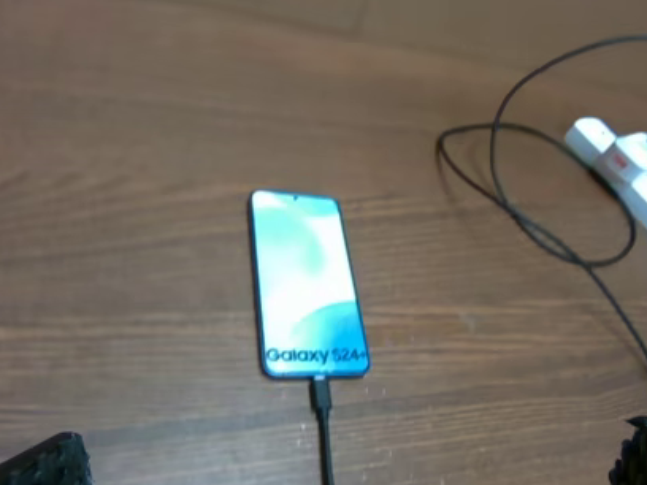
> Width across the smartphone located at 308,301, please.
2.9 in
